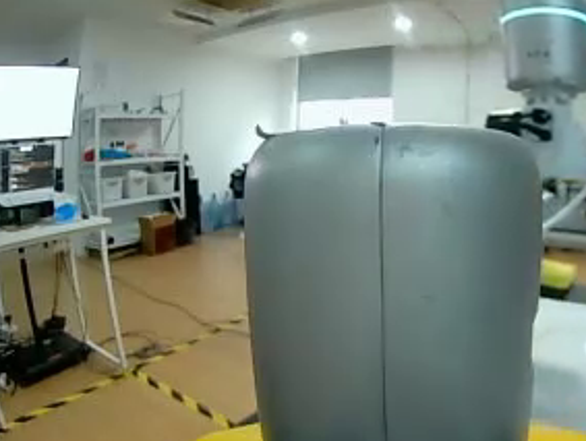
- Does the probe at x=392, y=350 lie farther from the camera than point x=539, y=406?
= Nope
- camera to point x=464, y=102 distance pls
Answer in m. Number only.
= 4.697
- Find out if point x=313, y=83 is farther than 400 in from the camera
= Nope
